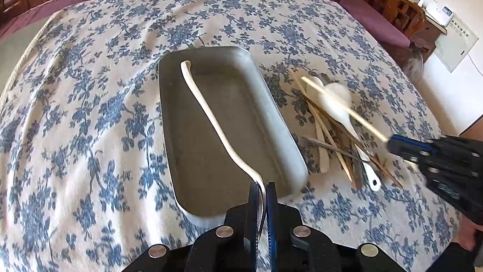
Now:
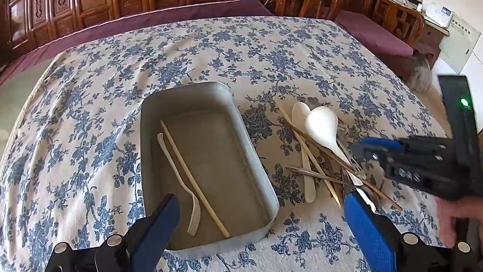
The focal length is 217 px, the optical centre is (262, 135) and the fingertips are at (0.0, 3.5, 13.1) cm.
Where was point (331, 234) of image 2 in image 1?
[342, 205]
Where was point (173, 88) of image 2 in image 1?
[187, 50]
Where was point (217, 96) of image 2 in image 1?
[237, 61]
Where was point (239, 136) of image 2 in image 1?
[258, 102]
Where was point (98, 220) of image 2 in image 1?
[104, 188]
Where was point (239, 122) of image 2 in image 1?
[263, 88]
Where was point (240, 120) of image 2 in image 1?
[264, 86]
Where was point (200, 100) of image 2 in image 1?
[217, 63]
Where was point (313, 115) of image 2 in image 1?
[327, 90]
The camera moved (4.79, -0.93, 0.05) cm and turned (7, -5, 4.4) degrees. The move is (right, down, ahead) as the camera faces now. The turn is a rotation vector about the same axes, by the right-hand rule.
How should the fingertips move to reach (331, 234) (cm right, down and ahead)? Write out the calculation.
Match in image 1: (342, 205)
Lens distortion: large, but it has little effect on this depth
With the camera's turn undone = (342, 205) rotated by (-7, 5, -4.4) degrees = (376, 231)
Disparity in x = 376 - 331 = 45 px
Pixels from centre = 376 - 262 = 114 px
Depth = (focal length · move right - pixels from centre · move ahead) / disparity = (217 · 4.79 - 114 · 0.05) / 45 = (1039.43 - 5.7) / 45 = 1033.73 / 45 = 23.0 cm
Right of the camera ≈ 8.2 cm
Down from the camera ≈ 11.9 cm
Offset = (right, down, depth) - fingertips = (8.2, 11.9, 23.0) - (0.0, 3.5, 13.1) = (8.2, 8.4, 9.9) cm
If I closed now, would that point be between the fingertips? no
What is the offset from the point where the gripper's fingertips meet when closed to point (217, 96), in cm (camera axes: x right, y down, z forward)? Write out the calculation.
Match in image 1: (237, 61)
Lens distortion: small
With the camera's turn undone = (237, 61) rotated by (-7, 5, -4.4) degrees = (252, 91)
Disparity in x = 252 - 217 = 35 px
Pixels from centre = 252 - 262 = -10 px
Depth = (focal length · move right - pixels from centre · move ahead) / disparity = (217 · 4.79 - (-10) · 0.05) / 35 = (1039.43 - (-0.5)) / 35 = 1039.93 / 35 = 29.7 cm
Right of the camera ≈ -6.3 cm
Down from the camera ≈ -5.5 cm
Offset = (right, down, depth) - fingertips = (-6.3, -5.5, 29.7) - (0.0, 3.5, 13.1) = (-6.3, -9.0, 16.6) cm
If I closed now, would that point be between the fingertips? no
